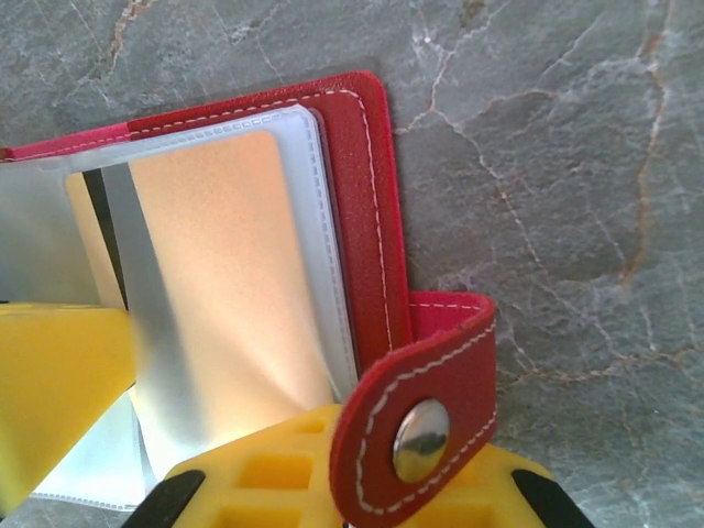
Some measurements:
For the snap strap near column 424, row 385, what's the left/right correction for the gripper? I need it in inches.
right: 0.3
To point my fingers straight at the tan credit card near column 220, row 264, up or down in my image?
up
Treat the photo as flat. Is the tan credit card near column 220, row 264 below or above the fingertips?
above
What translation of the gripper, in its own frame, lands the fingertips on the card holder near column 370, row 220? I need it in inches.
right: 0.1, up: 1.7 and forward: 0.2
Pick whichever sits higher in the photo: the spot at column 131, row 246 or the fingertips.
the spot at column 131, row 246
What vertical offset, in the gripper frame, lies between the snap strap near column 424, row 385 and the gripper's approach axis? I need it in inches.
up: 1.4
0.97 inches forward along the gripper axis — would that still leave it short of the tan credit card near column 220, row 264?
no
